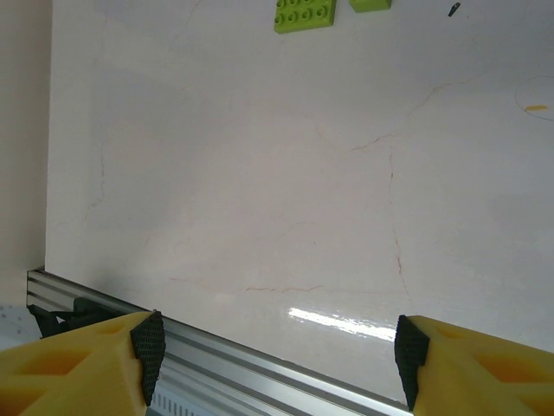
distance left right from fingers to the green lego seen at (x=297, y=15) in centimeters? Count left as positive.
-1.7
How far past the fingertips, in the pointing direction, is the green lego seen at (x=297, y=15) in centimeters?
31.5
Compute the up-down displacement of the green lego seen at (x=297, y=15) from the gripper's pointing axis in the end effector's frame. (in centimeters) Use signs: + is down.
-9.2
